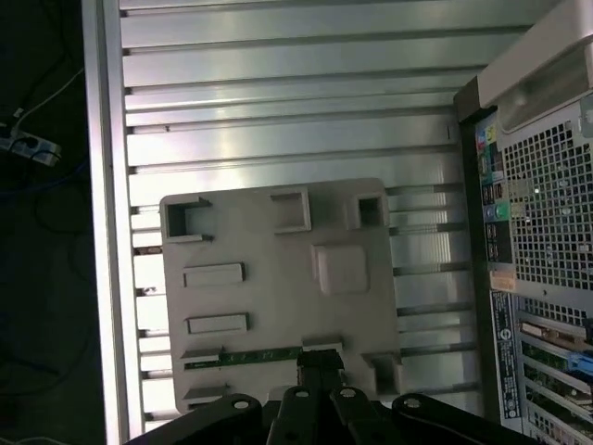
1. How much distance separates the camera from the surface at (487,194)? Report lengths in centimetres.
33.6cm
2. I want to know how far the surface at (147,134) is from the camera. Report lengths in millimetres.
360mm
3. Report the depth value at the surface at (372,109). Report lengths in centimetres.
36.6cm
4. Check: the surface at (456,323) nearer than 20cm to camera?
No
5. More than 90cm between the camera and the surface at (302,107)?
No
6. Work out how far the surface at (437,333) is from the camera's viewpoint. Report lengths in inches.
14.2in
